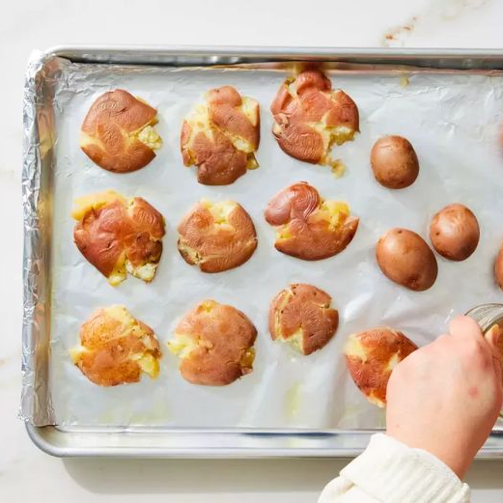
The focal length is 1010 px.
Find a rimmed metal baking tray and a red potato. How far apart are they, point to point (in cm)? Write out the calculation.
Rimmed metal baking tray: pixel (272, 56), depth ≈ 81.2 cm
Red potato: pixel (376, 360), depth ≈ 79.7 cm
Offset in the image plane ≈ 25.5 cm
Depth offset = 81.2 - 79.7 = 1.5 cm
Distance = sqrt(offset in the image plane^2 + depth offset^2) = sqrt(25.5^2 + 1.5^2) = 25.5 cm
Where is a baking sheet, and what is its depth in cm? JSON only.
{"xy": [286, 443], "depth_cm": 80.0}
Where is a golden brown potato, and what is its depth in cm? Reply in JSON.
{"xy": [313, 118], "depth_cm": 81.4}
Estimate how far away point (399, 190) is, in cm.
82.1
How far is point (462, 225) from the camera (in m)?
0.804
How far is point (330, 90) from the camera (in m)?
0.822
